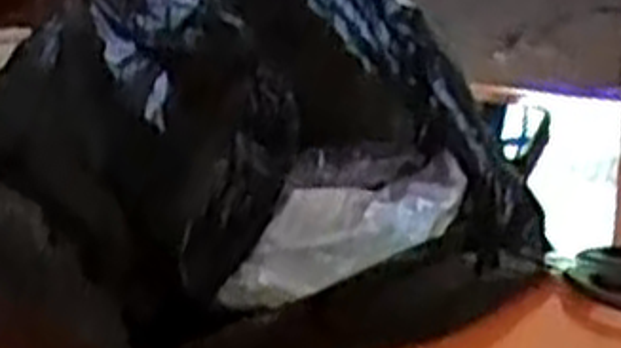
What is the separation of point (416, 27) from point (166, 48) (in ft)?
0.46

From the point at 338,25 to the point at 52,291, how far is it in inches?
9.59

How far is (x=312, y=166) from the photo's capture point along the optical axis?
2.207ft

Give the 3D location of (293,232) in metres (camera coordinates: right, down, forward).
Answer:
(-0.008, 0.028, 0.645)

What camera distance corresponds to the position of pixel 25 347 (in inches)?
22.97

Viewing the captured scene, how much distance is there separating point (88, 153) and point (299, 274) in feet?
0.46

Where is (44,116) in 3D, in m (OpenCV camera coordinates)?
(-0.138, -0.030, 0.704)

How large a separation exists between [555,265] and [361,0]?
167mm

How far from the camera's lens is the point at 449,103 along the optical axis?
693 millimetres

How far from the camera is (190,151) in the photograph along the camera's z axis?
2.129 feet

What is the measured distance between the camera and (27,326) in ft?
1.89

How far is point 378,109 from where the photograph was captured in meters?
0.72

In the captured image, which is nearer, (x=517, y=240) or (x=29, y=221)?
(x=29, y=221)

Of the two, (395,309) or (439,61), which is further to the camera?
(439,61)

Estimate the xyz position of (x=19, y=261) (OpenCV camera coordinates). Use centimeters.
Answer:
(-12.5, 3.8, 58.3)

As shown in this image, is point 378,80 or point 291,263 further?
point 378,80

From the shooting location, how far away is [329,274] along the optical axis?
62.6 centimetres

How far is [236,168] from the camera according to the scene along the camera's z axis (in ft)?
1.94

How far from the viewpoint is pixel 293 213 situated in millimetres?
655

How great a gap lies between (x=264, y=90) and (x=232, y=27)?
0.109 ft
